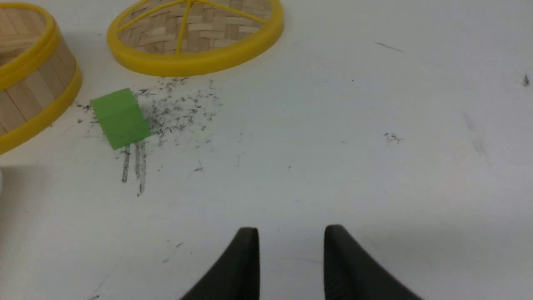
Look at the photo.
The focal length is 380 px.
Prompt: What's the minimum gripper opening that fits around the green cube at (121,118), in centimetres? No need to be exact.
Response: About 3cm.

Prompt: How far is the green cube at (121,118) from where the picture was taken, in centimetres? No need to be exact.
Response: The green cube at (121,118) sits about 31cm away.

